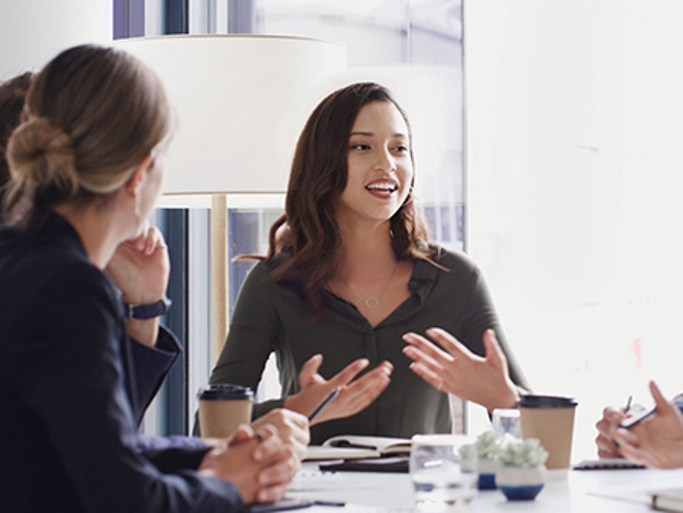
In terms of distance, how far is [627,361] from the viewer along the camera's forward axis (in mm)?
4375

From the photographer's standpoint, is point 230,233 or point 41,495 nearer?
point 41,495

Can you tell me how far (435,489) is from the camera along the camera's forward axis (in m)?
1.69

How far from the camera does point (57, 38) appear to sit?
3744mm

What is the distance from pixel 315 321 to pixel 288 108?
81 centimetres

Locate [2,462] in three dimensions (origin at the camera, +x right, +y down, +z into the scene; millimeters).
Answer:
(-408, 248, 1492)

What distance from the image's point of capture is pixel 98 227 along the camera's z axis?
166 centimetres

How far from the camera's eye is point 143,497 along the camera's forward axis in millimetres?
1461

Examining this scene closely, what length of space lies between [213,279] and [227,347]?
94 centimetres

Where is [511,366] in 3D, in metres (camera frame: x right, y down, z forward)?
(0.40, 0.26, 2.87)

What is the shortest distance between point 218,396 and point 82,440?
704 mm

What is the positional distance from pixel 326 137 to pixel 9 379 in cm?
175

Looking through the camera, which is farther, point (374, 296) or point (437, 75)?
point (437, 75)

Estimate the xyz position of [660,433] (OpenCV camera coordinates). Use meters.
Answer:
(0.48, 0.26, 1.81)

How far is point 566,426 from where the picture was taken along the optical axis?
199 cm

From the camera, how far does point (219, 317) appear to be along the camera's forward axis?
3.89 m

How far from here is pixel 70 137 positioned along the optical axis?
162 cm

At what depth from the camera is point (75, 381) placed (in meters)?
1.45

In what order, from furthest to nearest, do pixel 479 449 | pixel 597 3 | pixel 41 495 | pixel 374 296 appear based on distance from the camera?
pixel 597 3, pixel 374 296, pixel 479 449, pixel 41 495

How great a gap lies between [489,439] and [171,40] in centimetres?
206

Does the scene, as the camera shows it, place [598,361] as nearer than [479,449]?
No

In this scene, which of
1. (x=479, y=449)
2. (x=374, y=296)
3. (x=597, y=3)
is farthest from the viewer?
(x=597, y=3)

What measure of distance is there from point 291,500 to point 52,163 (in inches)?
22.7
